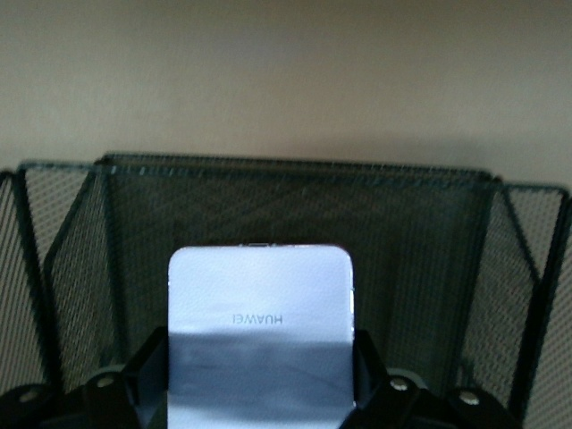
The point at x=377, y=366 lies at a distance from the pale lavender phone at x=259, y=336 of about 1.8 inches.
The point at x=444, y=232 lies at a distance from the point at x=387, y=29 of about 5.1 inches.
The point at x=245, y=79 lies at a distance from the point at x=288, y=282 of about 5.0 inches.
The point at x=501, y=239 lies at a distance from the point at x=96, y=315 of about 10.0 inches.
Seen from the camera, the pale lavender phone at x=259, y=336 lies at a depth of 5.3 inches.
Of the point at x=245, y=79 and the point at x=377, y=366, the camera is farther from the point at x=245, y=79.
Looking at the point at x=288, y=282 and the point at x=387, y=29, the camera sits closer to the point at x=288, y=282.
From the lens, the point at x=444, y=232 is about 8.8 inches away.
